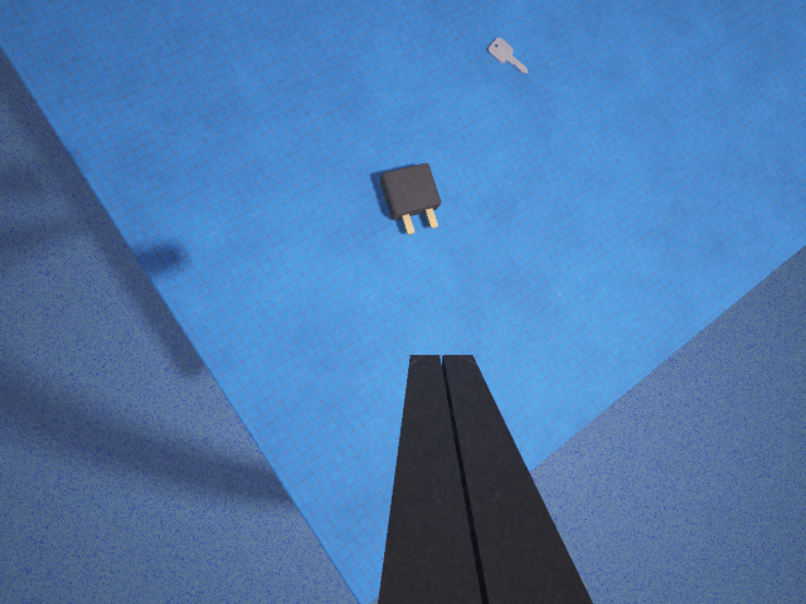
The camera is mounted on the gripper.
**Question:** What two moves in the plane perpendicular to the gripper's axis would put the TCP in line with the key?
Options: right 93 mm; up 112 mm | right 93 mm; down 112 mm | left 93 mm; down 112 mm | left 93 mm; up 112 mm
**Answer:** right 93 mm; up 112 mm

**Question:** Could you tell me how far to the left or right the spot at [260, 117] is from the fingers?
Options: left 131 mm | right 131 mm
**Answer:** left 131 mm

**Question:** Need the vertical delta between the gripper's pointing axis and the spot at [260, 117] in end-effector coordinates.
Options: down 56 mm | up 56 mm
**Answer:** up 56 mm

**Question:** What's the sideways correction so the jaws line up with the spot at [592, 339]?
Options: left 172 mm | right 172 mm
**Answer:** right 172 mm

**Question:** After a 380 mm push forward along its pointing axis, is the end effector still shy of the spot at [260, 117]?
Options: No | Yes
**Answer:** No

